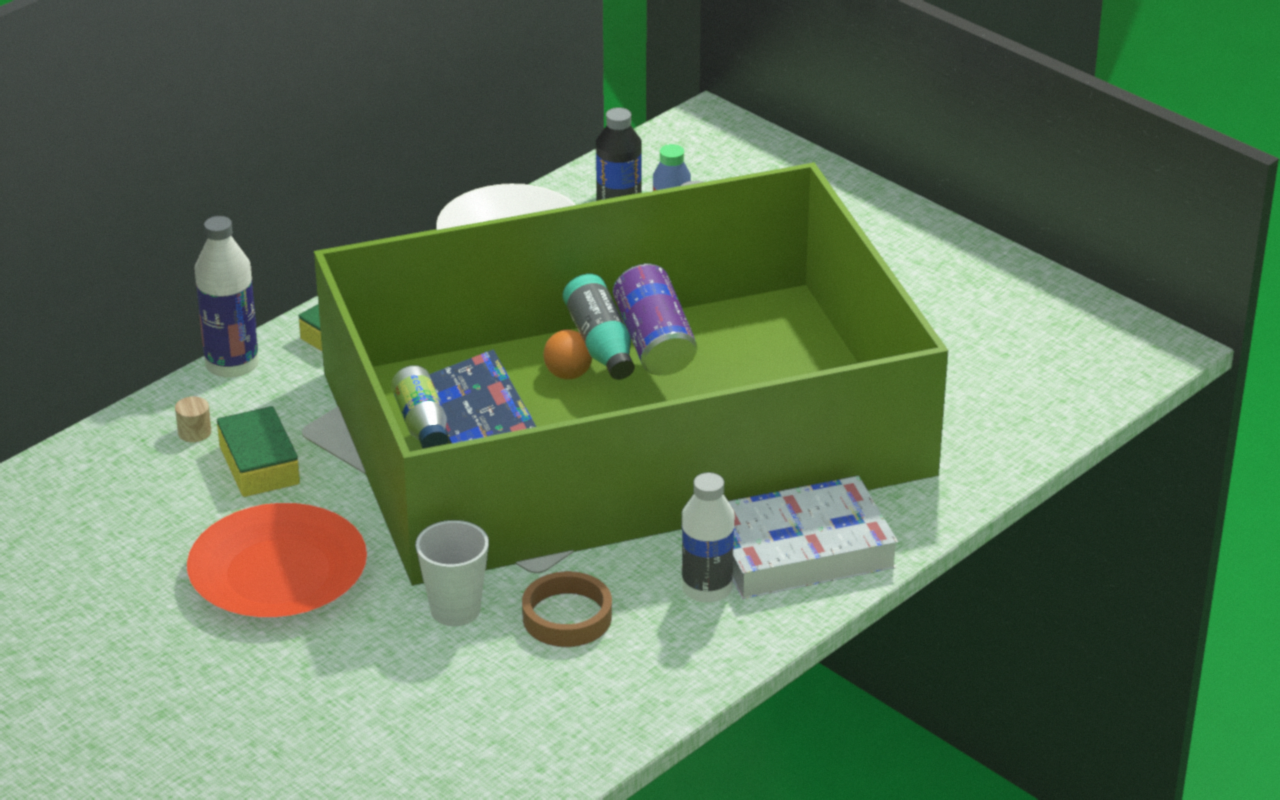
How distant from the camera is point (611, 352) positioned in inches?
129.87

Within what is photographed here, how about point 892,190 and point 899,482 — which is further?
point 892,190

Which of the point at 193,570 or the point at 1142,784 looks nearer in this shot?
the point at 193,570

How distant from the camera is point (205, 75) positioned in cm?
353.0

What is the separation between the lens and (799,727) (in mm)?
4172

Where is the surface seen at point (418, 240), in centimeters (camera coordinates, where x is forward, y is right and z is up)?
(331.6, -25.0, 18.0)

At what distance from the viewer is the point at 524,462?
119.58 inches

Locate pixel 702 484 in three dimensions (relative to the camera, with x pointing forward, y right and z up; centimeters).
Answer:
(299.9, 6.4, -8.6)

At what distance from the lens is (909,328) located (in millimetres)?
3215

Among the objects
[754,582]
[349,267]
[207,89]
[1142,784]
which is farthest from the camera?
[1142,784]

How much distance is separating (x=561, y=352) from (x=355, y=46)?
59.4 centimetres

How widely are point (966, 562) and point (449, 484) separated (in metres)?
1.127

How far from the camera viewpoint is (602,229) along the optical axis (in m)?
3.388

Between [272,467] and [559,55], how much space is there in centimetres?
100.9

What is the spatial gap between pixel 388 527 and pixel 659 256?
0.507 meters

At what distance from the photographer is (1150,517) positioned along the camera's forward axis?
3.650 meters

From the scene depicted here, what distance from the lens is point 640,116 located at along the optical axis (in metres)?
5.525
